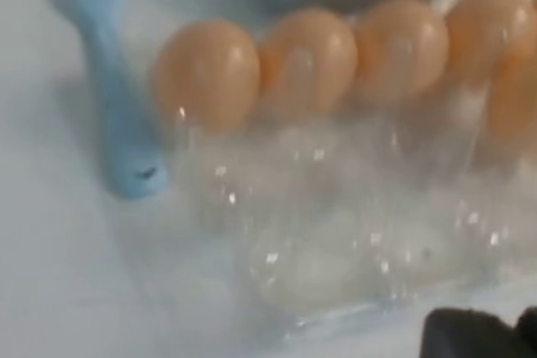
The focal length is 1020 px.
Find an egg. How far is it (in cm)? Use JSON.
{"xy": [205, 75], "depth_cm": 42.1}
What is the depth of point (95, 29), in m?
0.484
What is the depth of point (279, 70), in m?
0.432
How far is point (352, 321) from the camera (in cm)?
39.8
